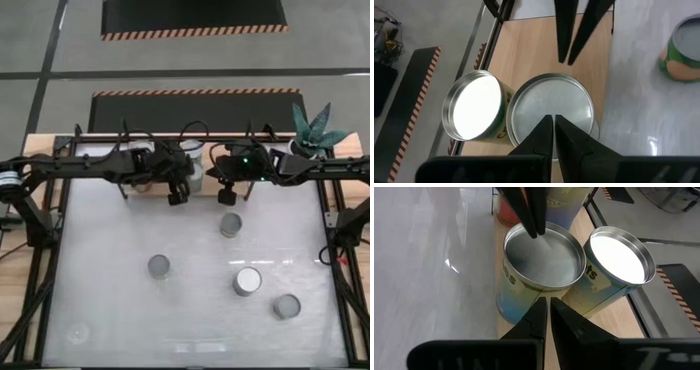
Fingertips to the light wooden shelf board located at x=527, y=46: how far, in cm? Round it. Number only.
=> 19
